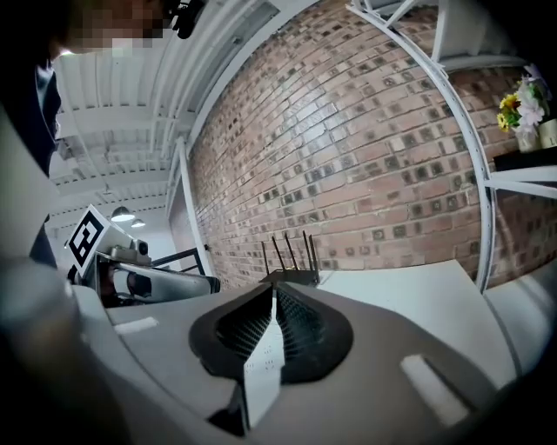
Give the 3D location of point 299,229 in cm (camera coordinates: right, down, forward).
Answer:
(11.2, 5.0, 66.4)

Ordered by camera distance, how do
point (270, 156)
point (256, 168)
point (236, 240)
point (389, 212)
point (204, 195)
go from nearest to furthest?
point (389, 212), point (270, 156), point (256, 168), point (236, 240), point (204, 195)

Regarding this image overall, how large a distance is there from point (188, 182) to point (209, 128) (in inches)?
27.37

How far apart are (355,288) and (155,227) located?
5.025 metres

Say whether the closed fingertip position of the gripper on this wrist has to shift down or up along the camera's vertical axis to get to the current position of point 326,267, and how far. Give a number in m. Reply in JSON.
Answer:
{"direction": "down", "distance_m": 0.182}

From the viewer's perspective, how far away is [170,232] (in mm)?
3545

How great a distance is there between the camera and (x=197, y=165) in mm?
1423

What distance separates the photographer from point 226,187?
1.045m

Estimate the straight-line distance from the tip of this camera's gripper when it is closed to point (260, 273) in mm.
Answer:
941

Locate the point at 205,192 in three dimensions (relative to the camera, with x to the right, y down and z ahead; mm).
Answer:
(-816, -303, 1364)

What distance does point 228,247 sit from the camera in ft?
4.027

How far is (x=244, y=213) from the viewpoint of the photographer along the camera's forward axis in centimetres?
94.9

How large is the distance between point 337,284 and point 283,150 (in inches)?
26.25

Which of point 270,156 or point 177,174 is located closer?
point 270,156

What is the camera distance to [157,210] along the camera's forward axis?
332.8 centimetres

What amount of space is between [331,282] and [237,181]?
878mm

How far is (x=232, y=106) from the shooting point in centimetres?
81.4

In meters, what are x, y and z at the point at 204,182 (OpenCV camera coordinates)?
(-0.819, -0.409, 1.339)

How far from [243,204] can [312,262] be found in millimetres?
621

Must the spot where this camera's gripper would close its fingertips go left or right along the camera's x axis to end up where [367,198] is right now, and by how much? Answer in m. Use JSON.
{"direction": "right", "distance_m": 0.343}

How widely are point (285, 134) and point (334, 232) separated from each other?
1.769 feet

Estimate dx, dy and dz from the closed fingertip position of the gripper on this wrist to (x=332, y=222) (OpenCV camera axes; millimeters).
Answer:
(246, -37, 439)

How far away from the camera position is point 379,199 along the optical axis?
408 mm

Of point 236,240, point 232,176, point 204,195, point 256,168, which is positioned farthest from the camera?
point 204,195

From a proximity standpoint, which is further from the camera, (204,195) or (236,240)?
(204,195)

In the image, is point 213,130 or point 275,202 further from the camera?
point 213,130

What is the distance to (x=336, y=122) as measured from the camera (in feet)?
1.438
